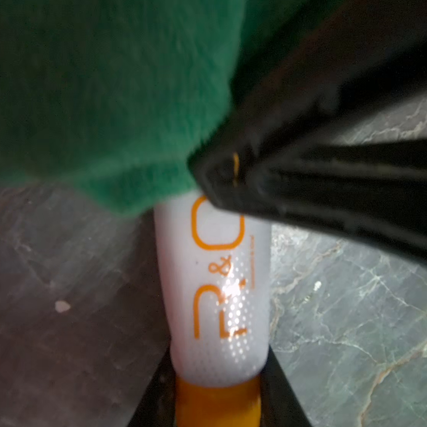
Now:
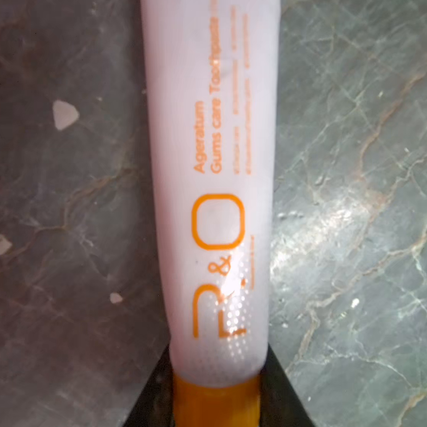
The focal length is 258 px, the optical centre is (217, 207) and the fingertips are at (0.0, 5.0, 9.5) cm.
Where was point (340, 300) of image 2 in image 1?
[302, 284]
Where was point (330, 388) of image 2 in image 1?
[300, 375]
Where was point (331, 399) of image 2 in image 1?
[302, 386]
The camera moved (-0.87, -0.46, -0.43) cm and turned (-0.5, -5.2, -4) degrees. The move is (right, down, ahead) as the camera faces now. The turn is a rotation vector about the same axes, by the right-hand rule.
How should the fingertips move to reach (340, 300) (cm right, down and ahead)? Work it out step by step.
In image 1: (302, 284)
Lens distortion: small
With the camera's turn undone = (302, 284) rotated by (0.5, 5.2, 4) degrees = (323, 291)
Disparity in x = 323 - 340 = -17 px
Pixels from centre = 323 - 217 = 106 px
Depth = (focal length × move right - pixels from centre × move ahead) / disparity = (258 × (-0.87) - 106 × (-0.43)) / (-17) = (-224.46 - (-45.58)) / (-17) = -178.88 / (-17) = 10.5 cm
Right of the camera ≈ 5.0 cm
Down from the camera ≈ 3.5 cm
Offset = (right, down, depth) - fingertips = (5.0, 3.5, 10.5) - (0.0, 5.0, 9.5) = (5.0, -1.5, 1.0) cm
Is that point where the fingertips would close? no
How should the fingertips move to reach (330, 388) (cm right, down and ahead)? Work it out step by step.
In image 1: (300, 375)
Lens distortion: small
With the camera's turn undone = (300, 375) rotated by (0.5, 5.2, 4) degrees = (314, 383)
Disparity in x = 314 - 330 = -16 px
Pixels from centre = 314 - 217 = 97 px
Depth = (focal length × move right - pixels from centre × move ahead) / disparity = (258 × (-0.87) - 97 × (-0.43)) / (-16) = (-224.46 - (-41.71)) / (-16) = -182.75 / (-16) = 11.4 cm
Right of the camera ≈ 5.0 cm
Down from the camera ≈ 7.5 cm
Offset = (right, down, depth) - fingertips = (5.0, 7.5, 11.4) - (0.0, 5.0, 9.5) = (5.0, 2.5, 1.9) cm
Is that point where the fingertips would close? no
